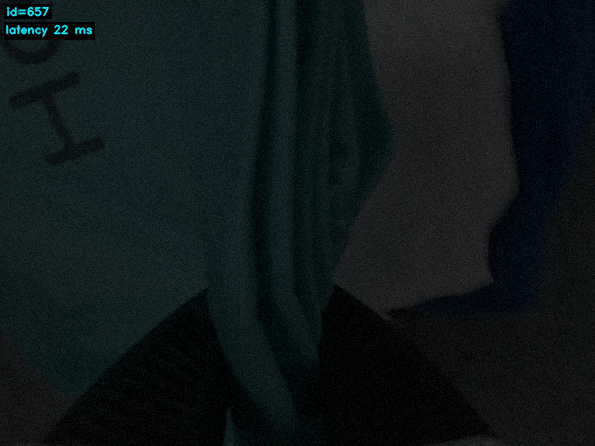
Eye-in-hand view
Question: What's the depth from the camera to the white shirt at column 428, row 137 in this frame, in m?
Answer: 0.24

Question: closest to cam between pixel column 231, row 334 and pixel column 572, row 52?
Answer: pixel column 231, row 334

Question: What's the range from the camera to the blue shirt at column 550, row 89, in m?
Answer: 0.24

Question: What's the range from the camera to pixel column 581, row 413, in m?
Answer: 0.27

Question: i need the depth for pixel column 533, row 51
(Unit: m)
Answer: 0.23

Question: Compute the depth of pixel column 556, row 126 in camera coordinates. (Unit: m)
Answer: 0.24

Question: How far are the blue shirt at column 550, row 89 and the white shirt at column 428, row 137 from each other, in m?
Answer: 0.06

